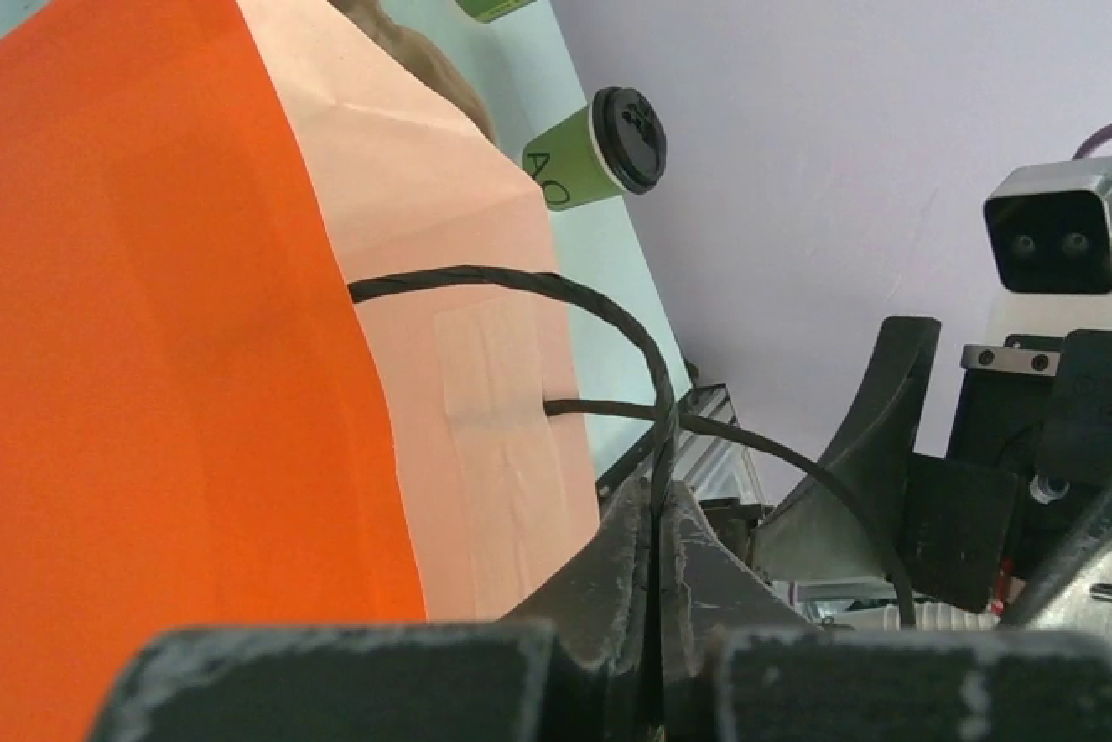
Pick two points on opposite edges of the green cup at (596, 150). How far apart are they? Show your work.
Real span ≈ 7.4 cm
Edge pixels: (574, 115), (621, 190)
Span in the image = √((621 − 574)² + (190 − 115)²) = 89 px
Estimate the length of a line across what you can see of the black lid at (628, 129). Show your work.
Real span ≈ 8.6 cm
Edge pixels: (614, 87), (649, 191)
Span in the image = √((649 − 614)² + (191 − 87)²) = 110 px
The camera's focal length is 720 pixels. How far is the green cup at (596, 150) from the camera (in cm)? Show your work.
Depth = focal length × real span / span in the image = 720 × 7.4 / 89 = 59.9 cm
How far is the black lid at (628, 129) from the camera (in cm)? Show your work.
Depth = focal length × real span / span in the image = 720 × 8.6 / 110 = 56.3 cm
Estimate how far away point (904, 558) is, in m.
0.27
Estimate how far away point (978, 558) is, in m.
0.25
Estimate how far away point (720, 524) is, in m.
0.59
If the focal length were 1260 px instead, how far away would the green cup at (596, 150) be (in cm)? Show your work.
Depth = focal length × real span / span in the image = 1260 × 7.4 / 89 = 104.8 cm
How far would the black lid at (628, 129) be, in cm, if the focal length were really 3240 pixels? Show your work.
Depth = focal length × real span / span in the image = 3240 × 8.6 / 110 = 253.3 cm
